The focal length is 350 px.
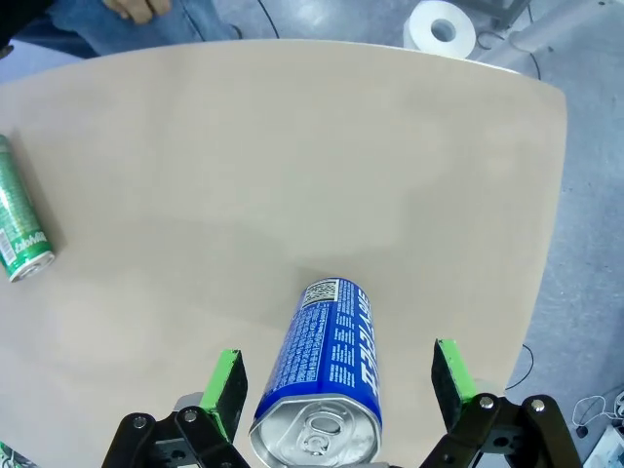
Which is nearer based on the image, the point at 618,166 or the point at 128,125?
the point at 128,125

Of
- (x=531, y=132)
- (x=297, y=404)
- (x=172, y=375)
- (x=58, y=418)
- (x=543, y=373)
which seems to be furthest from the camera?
(x=543, y=373)

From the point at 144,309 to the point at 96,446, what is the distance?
0.787 ft

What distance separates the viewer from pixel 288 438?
11.9cm

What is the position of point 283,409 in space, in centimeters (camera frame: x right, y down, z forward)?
(-1.2, 5.9, 11.5)

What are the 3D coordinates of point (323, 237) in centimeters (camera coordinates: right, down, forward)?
(0.4, -0.3, 22.1)

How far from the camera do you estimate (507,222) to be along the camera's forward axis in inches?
8.14

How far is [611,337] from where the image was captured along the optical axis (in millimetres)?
1125

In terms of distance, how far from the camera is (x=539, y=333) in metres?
1.15

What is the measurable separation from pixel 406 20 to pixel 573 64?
0.64m

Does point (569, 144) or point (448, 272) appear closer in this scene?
point (448, 272)

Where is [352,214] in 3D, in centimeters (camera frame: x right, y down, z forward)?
(2.2, -1.7, 21.6)

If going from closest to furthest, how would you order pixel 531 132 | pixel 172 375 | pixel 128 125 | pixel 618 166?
pixel 531 132, pixel 128 125, pixel 172 375, pixel 618 166

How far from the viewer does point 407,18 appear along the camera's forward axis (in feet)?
3.11

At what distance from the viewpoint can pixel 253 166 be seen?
21.6 centimetres

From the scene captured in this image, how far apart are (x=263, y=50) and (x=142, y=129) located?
99 millimetres

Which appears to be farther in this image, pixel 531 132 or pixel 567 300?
pixel 567 300

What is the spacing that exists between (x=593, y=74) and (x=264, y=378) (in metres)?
1.43

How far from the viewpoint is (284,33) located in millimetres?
986

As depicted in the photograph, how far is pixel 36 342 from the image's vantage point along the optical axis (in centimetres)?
28.4

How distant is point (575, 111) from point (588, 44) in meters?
0.30

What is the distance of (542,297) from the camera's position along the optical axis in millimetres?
1116

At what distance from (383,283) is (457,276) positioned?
0.05 m
